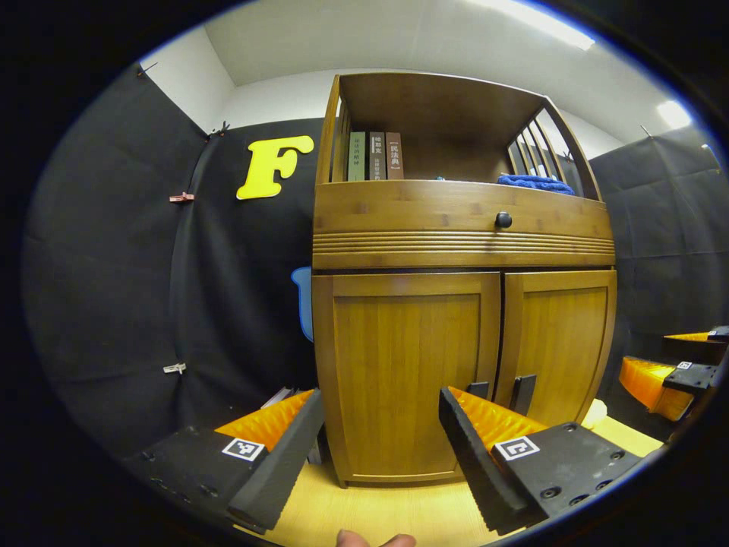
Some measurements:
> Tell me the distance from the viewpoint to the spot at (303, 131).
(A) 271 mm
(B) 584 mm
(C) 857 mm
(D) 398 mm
C
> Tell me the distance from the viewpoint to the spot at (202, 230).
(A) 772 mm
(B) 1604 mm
A
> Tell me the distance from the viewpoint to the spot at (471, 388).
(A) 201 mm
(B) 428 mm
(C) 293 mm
C
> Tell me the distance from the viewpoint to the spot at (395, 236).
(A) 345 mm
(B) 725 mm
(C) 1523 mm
A
